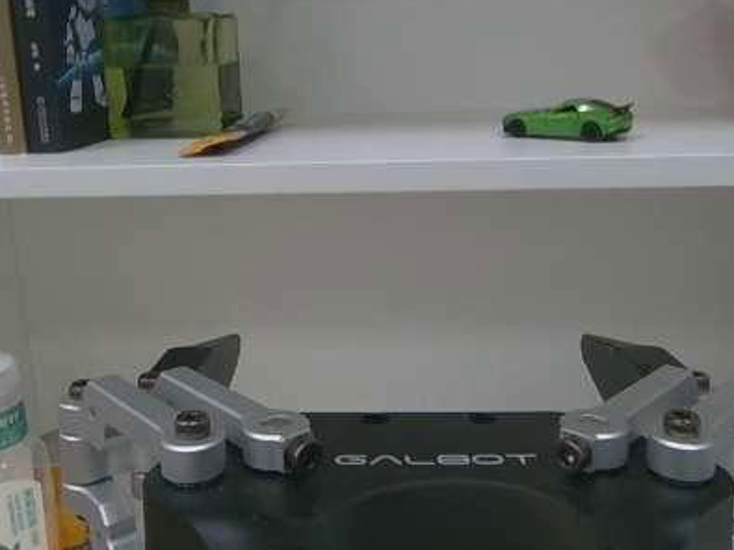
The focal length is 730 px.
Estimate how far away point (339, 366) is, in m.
0.699
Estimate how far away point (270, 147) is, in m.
0.473
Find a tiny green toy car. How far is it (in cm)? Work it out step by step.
Pixel: (580, 119)
Opposite edges: (504, 120), (632, 120)
Size in pixels = 632 - 504 = 128 px
Actual size ~ 7.9 cm
Depth = focal length * actual size / size in pixels = 730 * 7.9 / 128 = 45.1 cm
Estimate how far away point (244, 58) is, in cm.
64.7
